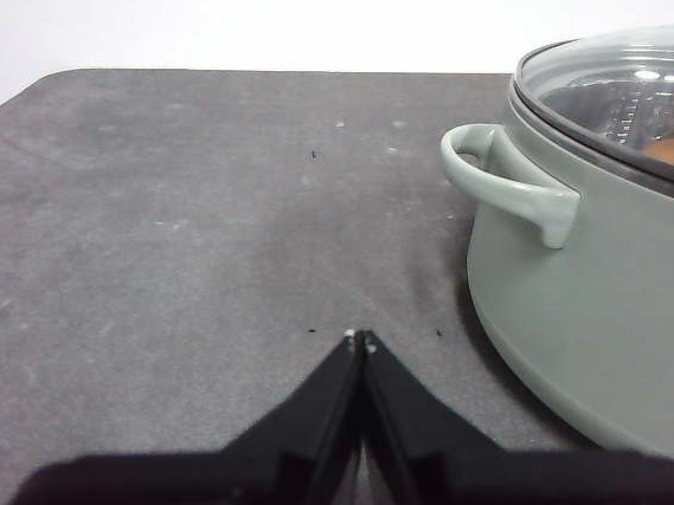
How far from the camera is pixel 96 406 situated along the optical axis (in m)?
0.263

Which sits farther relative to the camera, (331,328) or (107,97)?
(107,97)

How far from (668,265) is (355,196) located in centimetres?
28.6

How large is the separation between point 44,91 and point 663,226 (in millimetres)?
685

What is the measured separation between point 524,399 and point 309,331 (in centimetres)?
11.8

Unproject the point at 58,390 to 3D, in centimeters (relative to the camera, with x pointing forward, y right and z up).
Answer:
(27.0, -13.5, -6.7)

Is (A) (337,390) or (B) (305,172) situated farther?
(B) (305,172)

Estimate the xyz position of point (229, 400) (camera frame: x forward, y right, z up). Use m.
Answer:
(0.265, -0.052, -0.071)

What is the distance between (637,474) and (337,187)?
0.405m

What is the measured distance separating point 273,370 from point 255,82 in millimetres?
506

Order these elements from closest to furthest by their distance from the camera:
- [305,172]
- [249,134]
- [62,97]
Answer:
1. [305,172]
2. [249,134]
3. [62,97]

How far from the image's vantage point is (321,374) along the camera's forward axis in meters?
0.106

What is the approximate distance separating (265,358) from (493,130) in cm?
16.3

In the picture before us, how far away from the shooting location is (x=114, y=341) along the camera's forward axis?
29.9cm

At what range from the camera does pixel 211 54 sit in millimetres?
725

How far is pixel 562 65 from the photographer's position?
0.286 meters

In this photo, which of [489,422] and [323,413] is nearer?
[323,413]

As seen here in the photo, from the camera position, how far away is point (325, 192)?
444 millimetres

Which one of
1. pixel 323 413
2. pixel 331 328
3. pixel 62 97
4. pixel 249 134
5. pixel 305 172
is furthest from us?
pixel 62 97

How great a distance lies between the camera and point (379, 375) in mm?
105

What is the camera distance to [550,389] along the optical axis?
0.761 feet

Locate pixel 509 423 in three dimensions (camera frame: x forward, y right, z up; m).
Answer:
(0.251, 0.081, -0.081)

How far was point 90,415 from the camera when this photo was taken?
258 mm
